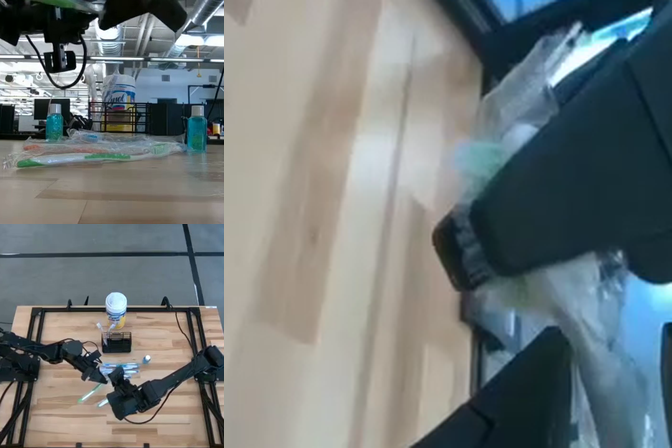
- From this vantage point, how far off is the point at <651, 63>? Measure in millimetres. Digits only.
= 101
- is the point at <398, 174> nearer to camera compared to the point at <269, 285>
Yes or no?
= No.
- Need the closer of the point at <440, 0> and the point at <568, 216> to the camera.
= point at <568, 216>
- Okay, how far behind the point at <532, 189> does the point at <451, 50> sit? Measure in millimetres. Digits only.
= 481
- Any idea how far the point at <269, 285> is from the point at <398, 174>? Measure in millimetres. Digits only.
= 148
